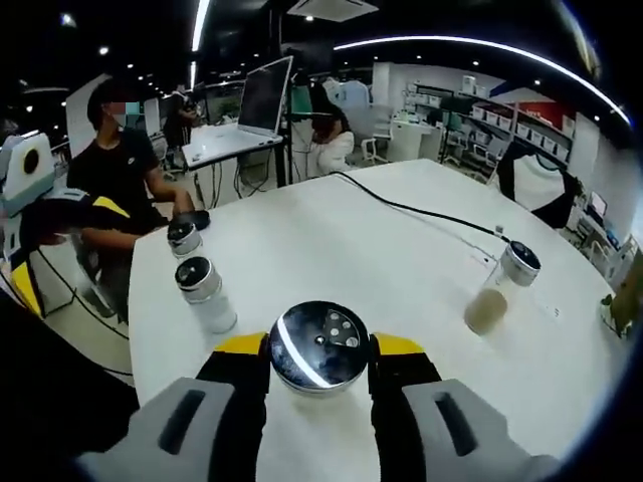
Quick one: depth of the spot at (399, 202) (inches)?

About 19.3 in.

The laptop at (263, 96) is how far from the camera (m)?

It's about 0.519 m away.

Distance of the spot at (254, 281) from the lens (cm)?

It's about 28.6 cm away.

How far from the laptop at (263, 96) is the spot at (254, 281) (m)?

Estimated: 0.552 m.

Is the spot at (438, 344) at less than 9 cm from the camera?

No.

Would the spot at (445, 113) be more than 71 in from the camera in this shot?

Yes.

